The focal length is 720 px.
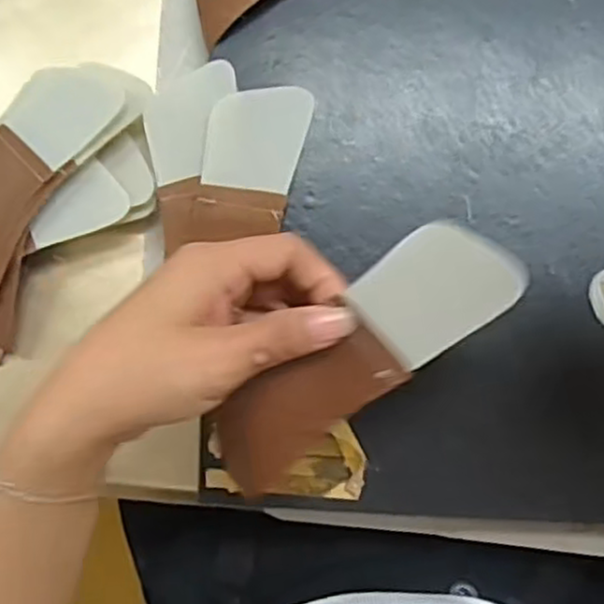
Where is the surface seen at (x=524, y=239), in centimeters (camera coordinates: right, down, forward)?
(11.3, -3.2, 39.3)

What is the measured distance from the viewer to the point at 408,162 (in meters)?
0.40

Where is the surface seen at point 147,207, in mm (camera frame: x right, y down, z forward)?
(-87, -53, 398)

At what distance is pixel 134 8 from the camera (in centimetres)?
42.7

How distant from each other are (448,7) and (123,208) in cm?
20.3

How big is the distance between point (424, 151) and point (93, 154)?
0.18 metres

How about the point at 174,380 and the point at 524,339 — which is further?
the point at 524,339

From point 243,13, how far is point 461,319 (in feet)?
0.68

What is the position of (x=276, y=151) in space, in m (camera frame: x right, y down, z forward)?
(-0.015, -0.080, 0.390)

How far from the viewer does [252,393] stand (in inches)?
12.48

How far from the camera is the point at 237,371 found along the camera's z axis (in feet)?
0.91

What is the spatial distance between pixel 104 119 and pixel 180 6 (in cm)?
8.6

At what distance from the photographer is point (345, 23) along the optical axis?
1.315ft

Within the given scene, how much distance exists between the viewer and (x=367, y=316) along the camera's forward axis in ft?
0.98

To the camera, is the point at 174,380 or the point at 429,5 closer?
the point at 174,380

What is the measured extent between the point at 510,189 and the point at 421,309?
4.93 inches

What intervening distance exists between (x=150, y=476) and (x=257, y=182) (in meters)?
0.17

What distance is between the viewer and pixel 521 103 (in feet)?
1.30

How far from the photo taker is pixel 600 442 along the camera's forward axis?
0.39m

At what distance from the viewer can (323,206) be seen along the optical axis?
395 mm
